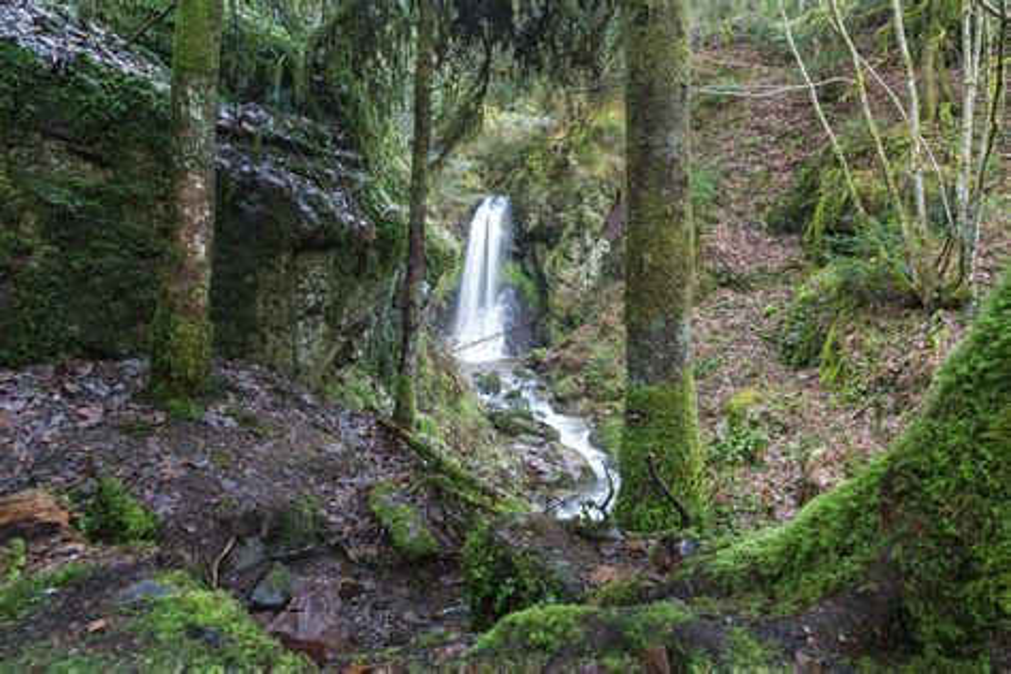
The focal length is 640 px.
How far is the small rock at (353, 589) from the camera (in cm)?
407.4
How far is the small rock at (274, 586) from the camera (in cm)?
369.5
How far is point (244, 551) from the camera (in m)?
4.016
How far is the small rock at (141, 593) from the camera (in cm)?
248.2
